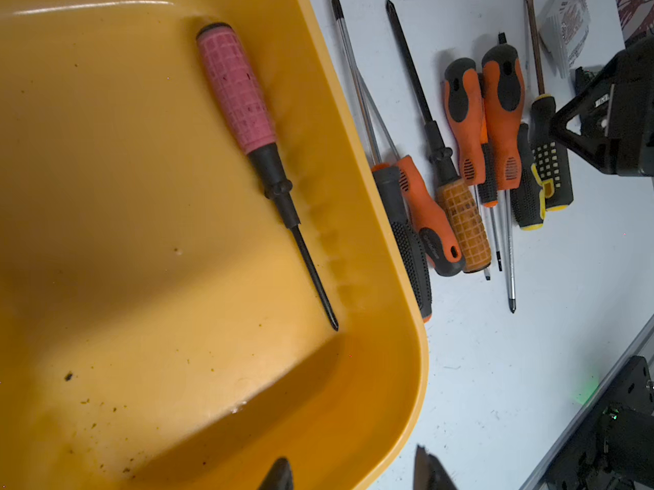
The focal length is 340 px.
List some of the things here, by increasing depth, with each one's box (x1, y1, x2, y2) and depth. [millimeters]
- red screwdriver: [197, 22, 339, 331], 166 mm
- orange screwdriver: [357, 71, 465, 276], 229 mm
- orange screwdriver: [386, 0, 491, 273], 241 mm
- orange screwdriver: [443, 58, 487, 187], 246 mm
- orange screwdriver: [482, 33, 525, 313], 256 mm
- orange screwdriver: [477, 74, 503, 272], 270 mm

